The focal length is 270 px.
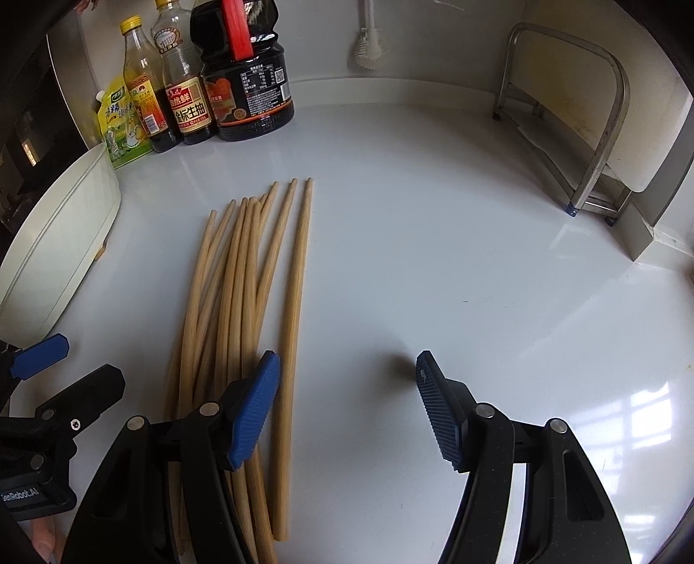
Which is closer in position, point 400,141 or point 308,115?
point 400,141

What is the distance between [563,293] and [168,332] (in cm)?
26.2

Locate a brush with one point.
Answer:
(368,39)

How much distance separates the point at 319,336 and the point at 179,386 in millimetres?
84

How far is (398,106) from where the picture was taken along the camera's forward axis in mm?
294

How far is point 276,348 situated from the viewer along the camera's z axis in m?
0.134

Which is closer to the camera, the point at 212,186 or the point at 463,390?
the point at 463,390

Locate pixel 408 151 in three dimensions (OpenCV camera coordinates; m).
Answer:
(0.057, -0.137, 0.224)

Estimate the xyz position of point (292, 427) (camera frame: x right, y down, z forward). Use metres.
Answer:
(-0.026, 0.062, 0.113)

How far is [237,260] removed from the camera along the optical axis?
0.153 meters

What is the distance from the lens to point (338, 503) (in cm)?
9.3

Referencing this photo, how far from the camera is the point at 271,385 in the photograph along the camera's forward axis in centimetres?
10.7

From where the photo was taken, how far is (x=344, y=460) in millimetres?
104

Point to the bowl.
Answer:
[56, 260]

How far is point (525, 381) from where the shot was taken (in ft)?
0.378

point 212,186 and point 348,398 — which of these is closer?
point 348,398

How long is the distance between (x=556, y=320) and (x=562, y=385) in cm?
4.2

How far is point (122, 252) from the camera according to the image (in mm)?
184

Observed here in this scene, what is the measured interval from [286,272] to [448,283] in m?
0.096
